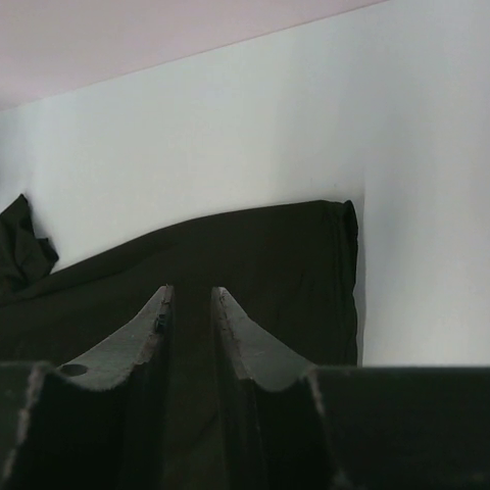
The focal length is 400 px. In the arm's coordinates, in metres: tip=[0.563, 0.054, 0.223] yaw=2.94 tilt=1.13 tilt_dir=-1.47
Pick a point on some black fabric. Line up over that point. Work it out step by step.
Black fabric: pixel (285, 259)
Spot straight below the gripper: (332, 300)
Gap right in the picture ≈ -0.038 m
Gap up in the picture ≈ 0.035 m
Picture right, in the arm's axes = (cos(yaw), sin(yaw)) = (cos(2.94), sin(2.94)) = (-0.980, 0.200)
Picture up, in the arm's axes = (-sin(yaw), cos(yaw)) = (-0.200, -0.980)
Move = gap right × picture right + gap up × picture up = -0.038 × (-0.980, 0.200) + 0.035 × (-0.200, -0.980) = (0.030, -0.042) m
Target = tip + move = (0.563, 0.054) + (0.030, -0.042) = (0.593, 0.012) m
Length of the move = √(0.030² + (-0.042)²) = 0.052 m
Lined up already (within 0.02 m)? 0.052 ≥ 0.02, so no
